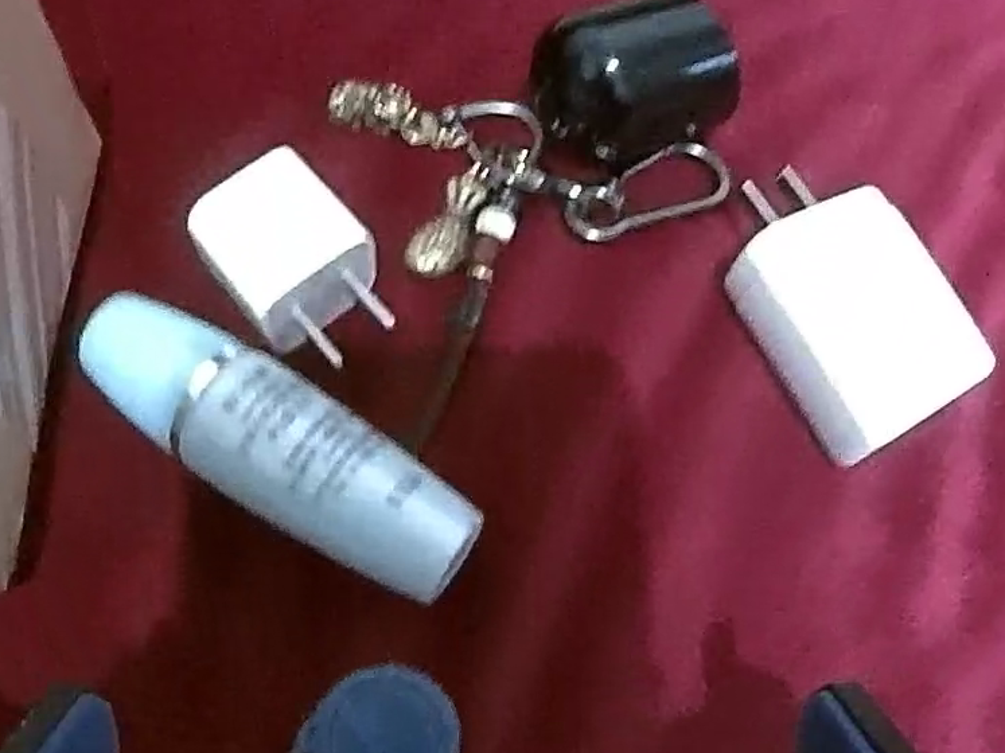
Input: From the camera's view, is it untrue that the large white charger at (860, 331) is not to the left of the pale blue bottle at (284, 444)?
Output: No
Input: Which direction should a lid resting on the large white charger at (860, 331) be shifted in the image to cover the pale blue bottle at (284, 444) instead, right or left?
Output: Left
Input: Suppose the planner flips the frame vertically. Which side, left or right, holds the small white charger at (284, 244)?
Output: Left
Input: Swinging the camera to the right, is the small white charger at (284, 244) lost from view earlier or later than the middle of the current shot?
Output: Earlier
